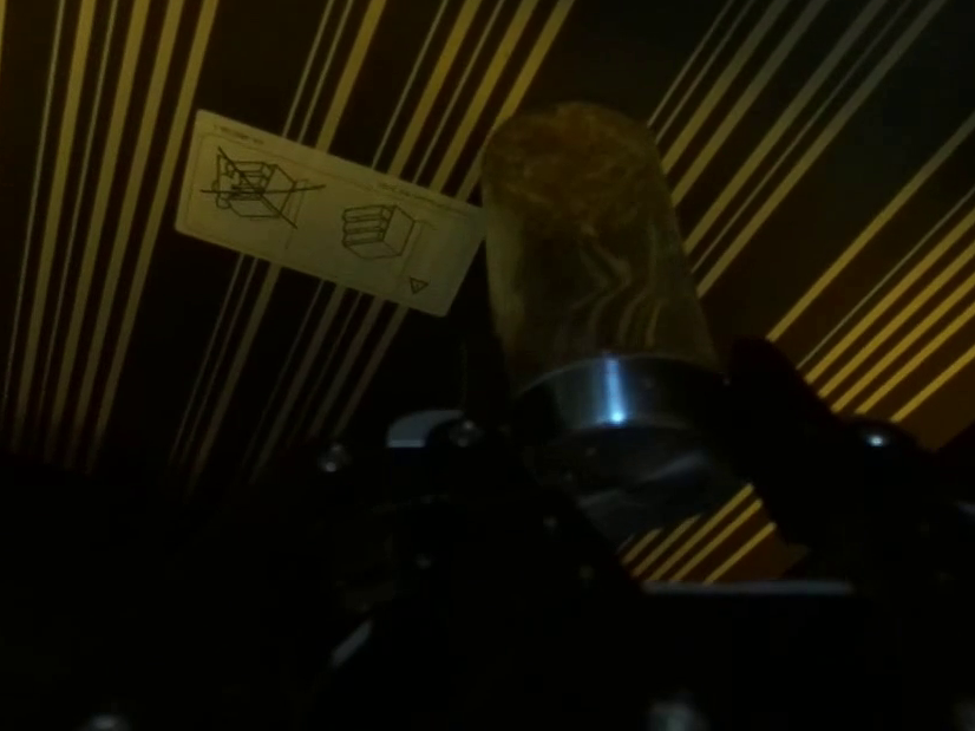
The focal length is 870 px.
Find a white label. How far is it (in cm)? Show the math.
Location: (332, 213)
Edges: (185, 169), (469, 265)
Span in the image = sqrt((469 - 185)^2 + (265 - 169)^2) = 300 px
Actual span: about 10.0 cm
Depth = focal length * actual span / span in the image = 870 * 10.0 / 300 = 29.0 cm
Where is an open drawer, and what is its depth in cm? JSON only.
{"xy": [46, 177], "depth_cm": 29.0}
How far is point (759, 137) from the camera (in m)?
0.264
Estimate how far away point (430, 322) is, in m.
0.322
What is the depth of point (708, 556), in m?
0.394
